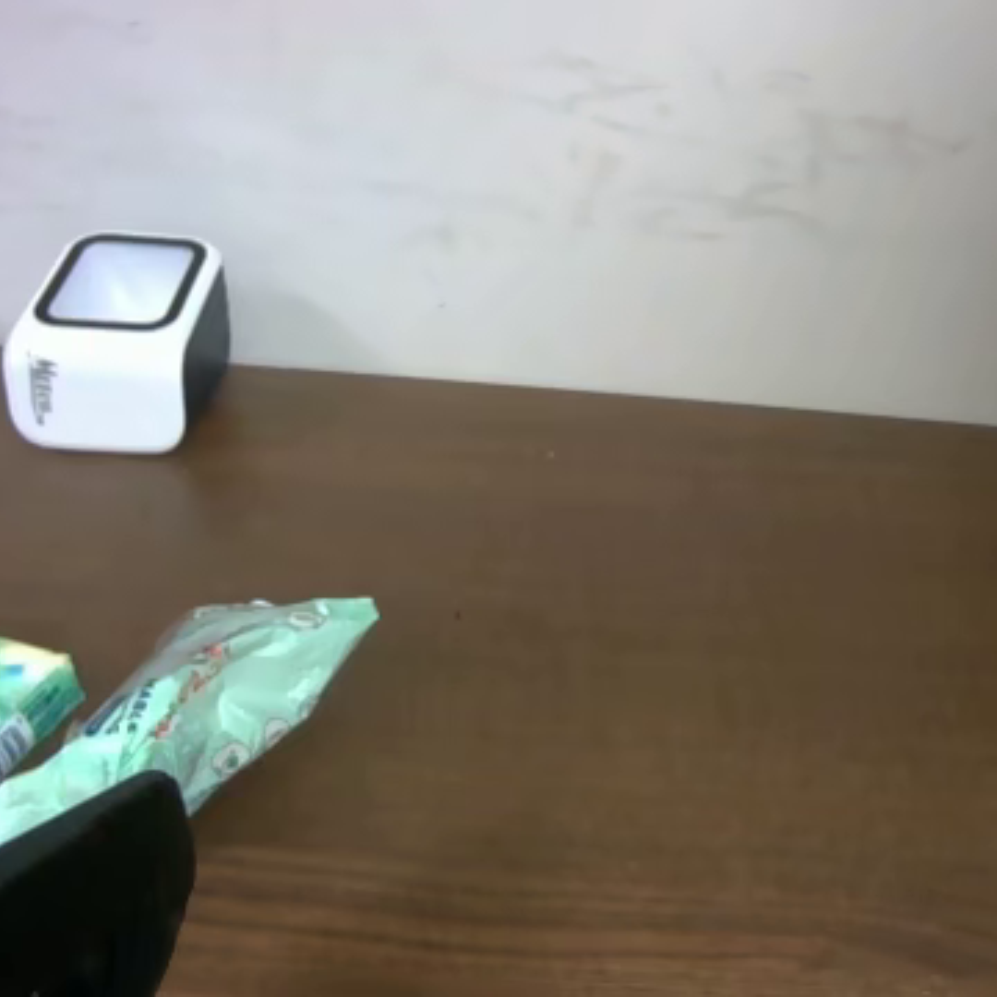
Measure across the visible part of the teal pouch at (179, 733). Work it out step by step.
True span: about 4.4 cm
Edge pixels: (131, 681), (222, 781)
Apparent span = sqrt((222 - 131)^2 + (781 - 681)^2) = 135 px
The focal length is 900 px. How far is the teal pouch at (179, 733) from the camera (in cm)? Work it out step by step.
Distance = focal length * true span / apparent span = 900 * 4.4 / 135 = 29.3 cm
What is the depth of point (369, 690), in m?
0.350
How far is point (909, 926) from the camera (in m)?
0.283
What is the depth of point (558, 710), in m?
0.353
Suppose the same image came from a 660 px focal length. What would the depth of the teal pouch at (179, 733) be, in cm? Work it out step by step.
Distance = focal length * true span / apparent span = 660 * 4.4 / 135 = 21.5 cm
